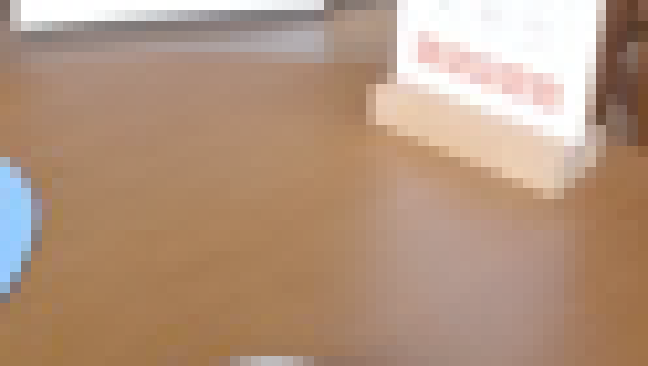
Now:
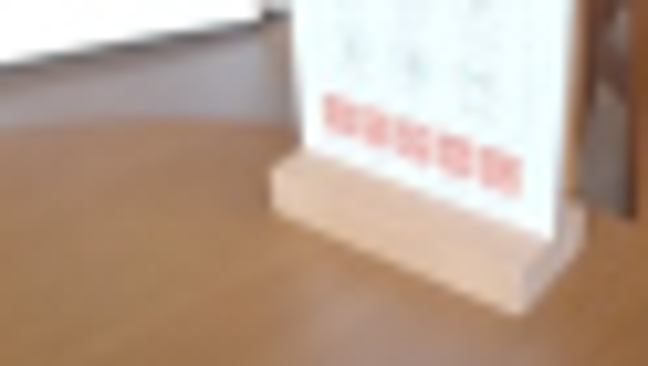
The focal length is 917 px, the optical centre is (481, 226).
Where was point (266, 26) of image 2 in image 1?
[331, 14]
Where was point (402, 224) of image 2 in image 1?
[470, 131]
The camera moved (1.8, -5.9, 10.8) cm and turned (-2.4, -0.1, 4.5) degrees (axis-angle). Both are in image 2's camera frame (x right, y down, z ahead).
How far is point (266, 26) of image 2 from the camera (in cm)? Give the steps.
Match in image 1: (331, 14)
Lens distortion: too large to triangulate
Depth ~ 69.6 cm
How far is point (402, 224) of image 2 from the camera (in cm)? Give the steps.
Match in image 1: (470, 131)
Lens distortion: small
Corrected for the turn = (470, 131) rotated by (2.4, 0.1, -4.5) degrees = (463, 93)
Shift in y = 93 - 224 = -131 px
Pixels from centre = 93 - 226 = -133 px
Depth = (focal length * move down - pixels from centre * move ahead) / shift = (917 * (-5.9) - (-133) * 10.8) / (-131) = (-5410.3 - (-1436.4)) / (-131) = -3973.9 / (-131) = 30.3 cm
